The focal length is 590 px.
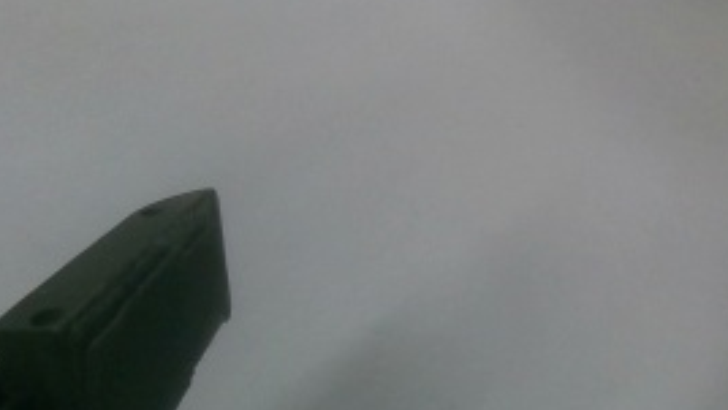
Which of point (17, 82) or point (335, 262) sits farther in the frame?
point (17, 82)

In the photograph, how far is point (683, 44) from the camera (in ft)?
0.709

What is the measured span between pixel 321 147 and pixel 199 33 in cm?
6.7

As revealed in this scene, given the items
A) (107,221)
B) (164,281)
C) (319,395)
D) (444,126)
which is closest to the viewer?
(164,281)

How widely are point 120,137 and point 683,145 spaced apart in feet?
0.583

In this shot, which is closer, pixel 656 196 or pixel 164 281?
pixel 164 281

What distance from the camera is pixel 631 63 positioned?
0.683 feet

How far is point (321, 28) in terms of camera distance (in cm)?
21.3

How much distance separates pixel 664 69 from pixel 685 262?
85mm

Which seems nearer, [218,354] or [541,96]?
[218,354]

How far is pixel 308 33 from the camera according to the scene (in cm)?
21.2

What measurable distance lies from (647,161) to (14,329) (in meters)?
0.175

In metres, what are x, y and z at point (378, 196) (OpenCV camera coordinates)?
(0.005, -0.003, 0.171)

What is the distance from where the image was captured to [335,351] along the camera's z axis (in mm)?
145

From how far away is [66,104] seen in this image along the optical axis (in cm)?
18.9

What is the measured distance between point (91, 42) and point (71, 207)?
0.224ft

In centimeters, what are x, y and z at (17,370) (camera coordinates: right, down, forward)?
(-3.4, 1.6, 6.3)

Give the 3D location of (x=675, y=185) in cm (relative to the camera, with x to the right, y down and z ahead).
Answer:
(9.8, -0.6, 17.5)

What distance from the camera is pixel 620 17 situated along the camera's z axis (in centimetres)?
22.5

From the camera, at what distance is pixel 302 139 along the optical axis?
183 mm

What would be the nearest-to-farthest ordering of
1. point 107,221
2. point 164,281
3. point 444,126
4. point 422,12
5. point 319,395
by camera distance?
point 164,281, point 319,395, point 107,221, point 444,126, point 422,12

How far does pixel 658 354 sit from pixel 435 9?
146 millimetres

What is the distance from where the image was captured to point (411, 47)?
0.687 ft
